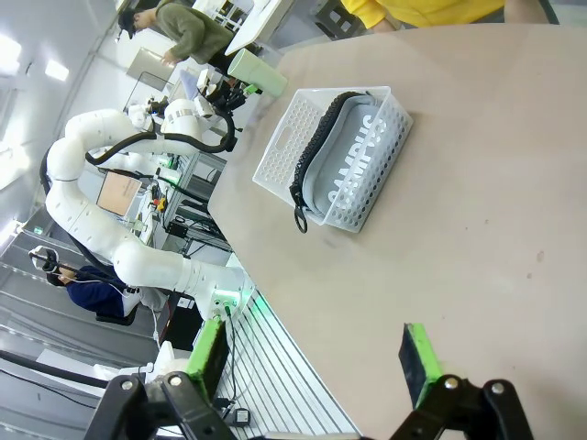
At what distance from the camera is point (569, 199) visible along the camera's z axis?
0.246 meters

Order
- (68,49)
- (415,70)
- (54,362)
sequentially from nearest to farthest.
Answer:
(415,70) → (54,362) → (68,49)

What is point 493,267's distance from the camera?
29.9cm

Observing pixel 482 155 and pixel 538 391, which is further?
pixel 482 155

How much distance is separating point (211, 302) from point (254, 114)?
0.610m

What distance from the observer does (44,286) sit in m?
2.983

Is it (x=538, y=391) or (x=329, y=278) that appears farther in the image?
(x=329, y=278)

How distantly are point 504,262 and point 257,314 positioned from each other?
27.91 inches

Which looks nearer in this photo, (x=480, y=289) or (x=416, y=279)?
(x=480, y=289)

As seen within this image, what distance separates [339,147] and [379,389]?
336 millimetres

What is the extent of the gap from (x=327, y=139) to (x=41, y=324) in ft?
11.869

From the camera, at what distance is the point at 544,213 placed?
26.6cm

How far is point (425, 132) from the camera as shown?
0.432 meters

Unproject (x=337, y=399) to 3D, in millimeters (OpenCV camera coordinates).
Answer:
(59, 231, 404)

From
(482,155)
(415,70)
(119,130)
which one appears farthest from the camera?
(119,130)

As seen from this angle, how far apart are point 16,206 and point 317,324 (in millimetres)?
4277

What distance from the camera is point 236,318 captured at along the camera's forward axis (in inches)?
37.87

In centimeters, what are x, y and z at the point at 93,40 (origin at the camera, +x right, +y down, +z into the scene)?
(-270.6, -252.0, 336.6)

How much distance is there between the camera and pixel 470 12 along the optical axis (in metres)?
0.458

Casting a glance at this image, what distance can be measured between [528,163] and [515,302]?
150mm

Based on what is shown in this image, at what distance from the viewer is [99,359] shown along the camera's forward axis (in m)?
2.833

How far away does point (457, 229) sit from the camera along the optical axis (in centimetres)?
35.1

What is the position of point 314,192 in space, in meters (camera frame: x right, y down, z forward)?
(0.028, -0.050, 0.464)
